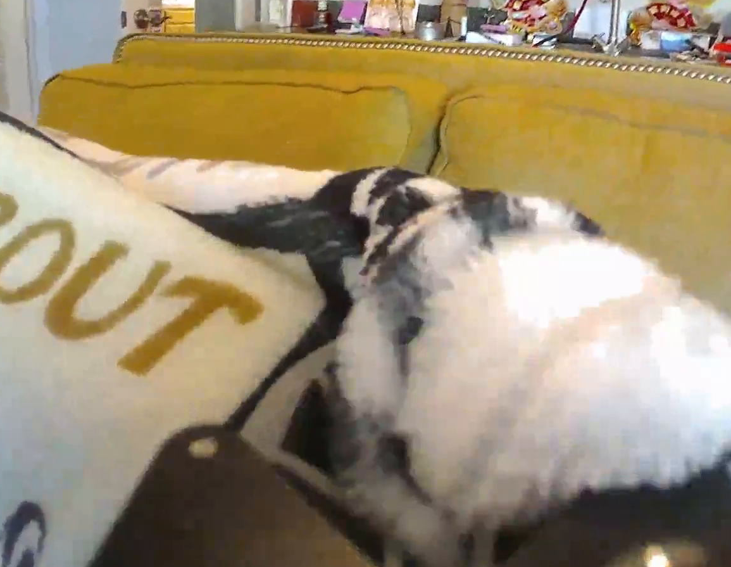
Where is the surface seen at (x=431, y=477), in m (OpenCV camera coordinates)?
(0.009, 0.026, 0.086)

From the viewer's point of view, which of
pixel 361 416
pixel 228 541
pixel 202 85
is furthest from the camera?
pixel 202 85

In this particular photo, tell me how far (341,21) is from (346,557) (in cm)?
207.2

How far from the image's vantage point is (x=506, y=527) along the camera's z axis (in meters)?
0.079

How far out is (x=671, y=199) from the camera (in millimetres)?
560

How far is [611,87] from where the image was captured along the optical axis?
763 mm

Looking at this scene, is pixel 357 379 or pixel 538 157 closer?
pixel 357 379

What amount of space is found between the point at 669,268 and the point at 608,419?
539mm

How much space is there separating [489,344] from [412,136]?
64.5 cm

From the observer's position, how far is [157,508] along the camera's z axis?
7.8 centimetres

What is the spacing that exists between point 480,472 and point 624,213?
553 mm

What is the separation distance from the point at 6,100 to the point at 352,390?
392.3 centimetres

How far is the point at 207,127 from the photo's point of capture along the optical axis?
77.5cm

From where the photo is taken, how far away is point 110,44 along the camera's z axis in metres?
3.070

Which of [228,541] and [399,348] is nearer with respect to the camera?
[228,541]

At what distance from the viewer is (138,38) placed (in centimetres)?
109.4

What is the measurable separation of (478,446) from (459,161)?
0.616m

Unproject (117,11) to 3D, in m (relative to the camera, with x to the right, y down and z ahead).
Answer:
(-1.290, -1.341, 2.975)

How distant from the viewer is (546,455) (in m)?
0.079

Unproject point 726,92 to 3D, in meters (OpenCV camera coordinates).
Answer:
(0.465, -0.234, 0.709)

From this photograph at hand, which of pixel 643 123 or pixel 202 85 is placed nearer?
pixel 643 123

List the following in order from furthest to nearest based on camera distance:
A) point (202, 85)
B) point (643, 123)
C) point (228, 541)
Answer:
point (202, 85)
point (643, 123)
point (228, 541)

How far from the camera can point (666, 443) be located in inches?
3.01
